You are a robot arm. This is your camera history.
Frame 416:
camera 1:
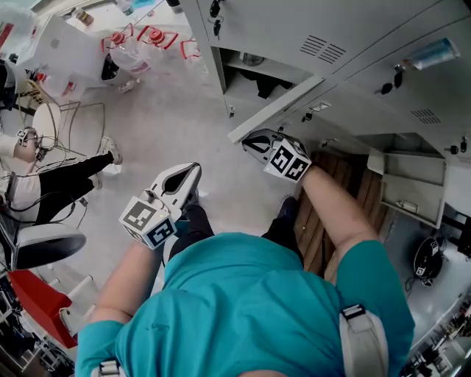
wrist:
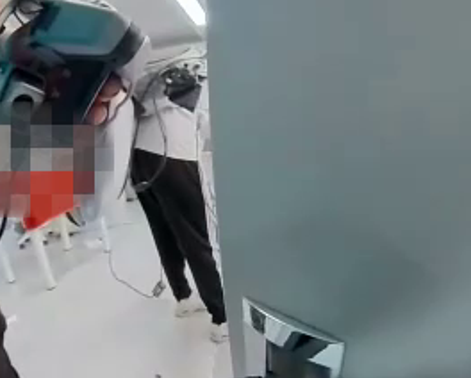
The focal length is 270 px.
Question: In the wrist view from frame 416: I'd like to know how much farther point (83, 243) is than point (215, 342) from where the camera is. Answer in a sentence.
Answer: It's 1385 mm farther away.

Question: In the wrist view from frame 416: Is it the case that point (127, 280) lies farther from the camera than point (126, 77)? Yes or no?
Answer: Yes

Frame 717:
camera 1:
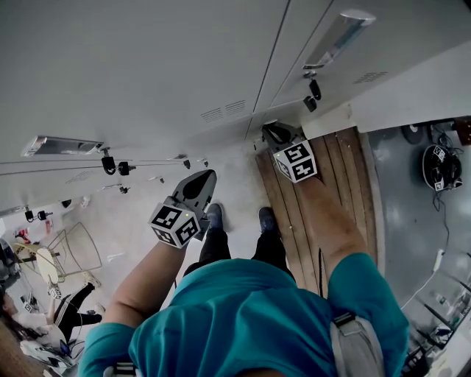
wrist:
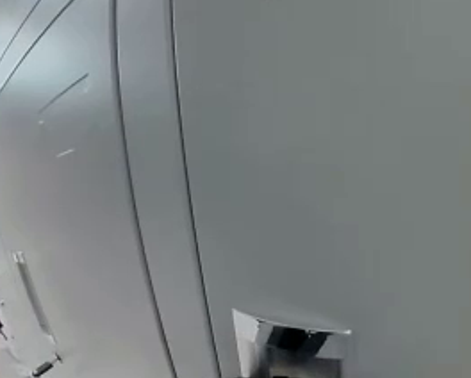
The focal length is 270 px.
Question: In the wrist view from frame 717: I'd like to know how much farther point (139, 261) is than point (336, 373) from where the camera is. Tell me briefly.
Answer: Roughly 33 mm.

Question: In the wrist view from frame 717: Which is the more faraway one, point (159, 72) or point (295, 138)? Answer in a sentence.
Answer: Point (159, 72) is more distant.

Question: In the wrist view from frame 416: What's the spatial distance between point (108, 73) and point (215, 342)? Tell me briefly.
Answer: Around 1233 mm.

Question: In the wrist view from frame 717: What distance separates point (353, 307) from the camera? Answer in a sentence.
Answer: The depth is 81 mm.

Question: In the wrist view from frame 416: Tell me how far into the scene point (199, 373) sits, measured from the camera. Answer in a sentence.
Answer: I'd estimate 962 mm.

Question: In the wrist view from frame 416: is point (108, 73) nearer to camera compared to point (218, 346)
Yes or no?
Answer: Yes

